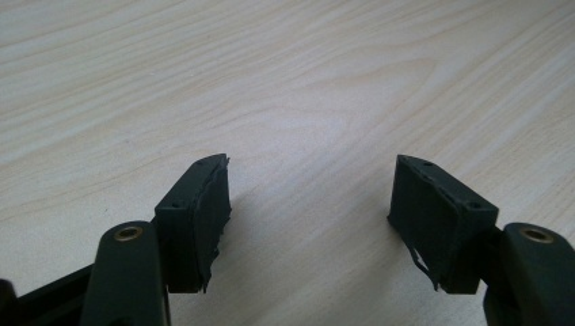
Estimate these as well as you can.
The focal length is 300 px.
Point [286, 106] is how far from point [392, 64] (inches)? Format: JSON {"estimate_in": 2.3}
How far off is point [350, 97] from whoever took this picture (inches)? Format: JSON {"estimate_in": 5.3}
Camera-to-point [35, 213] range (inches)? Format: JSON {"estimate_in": 4.2}
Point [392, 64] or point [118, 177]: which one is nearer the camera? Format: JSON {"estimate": "point [118, 177]"}
